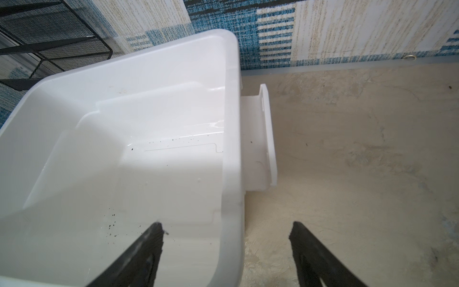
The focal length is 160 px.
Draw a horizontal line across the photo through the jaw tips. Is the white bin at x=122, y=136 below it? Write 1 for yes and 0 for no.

0

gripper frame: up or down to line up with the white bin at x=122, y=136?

down

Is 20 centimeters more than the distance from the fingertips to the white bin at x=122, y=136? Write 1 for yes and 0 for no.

0

